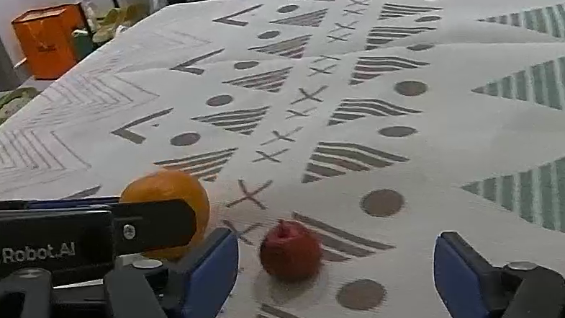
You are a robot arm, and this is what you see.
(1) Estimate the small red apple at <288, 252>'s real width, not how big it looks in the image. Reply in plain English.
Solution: About 2.5 cm, judging by the image.
